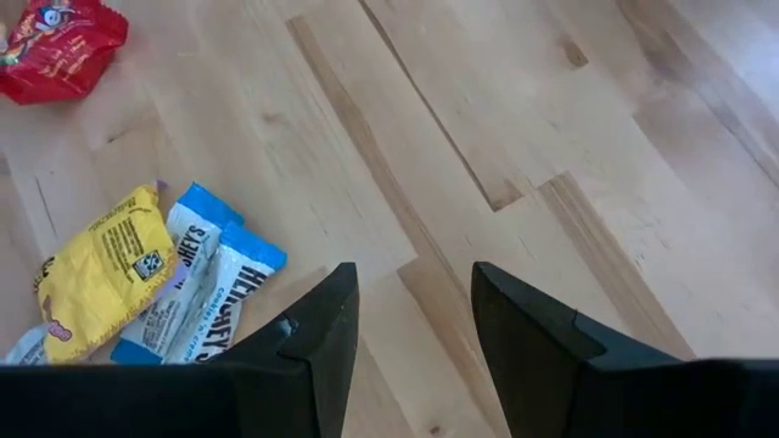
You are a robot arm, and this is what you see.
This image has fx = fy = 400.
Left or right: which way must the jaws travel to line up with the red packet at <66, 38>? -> Left
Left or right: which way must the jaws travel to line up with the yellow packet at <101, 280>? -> Left
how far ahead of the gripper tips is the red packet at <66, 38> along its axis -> 14.5 centimetres
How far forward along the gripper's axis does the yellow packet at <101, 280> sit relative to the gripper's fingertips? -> 5.7 centimetres
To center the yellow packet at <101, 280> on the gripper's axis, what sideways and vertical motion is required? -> 13.8 centimetres left, then 3.2 centimetres down
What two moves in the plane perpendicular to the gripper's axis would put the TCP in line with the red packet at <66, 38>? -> 19.1 centimetres left, then 7.2 centimetres up
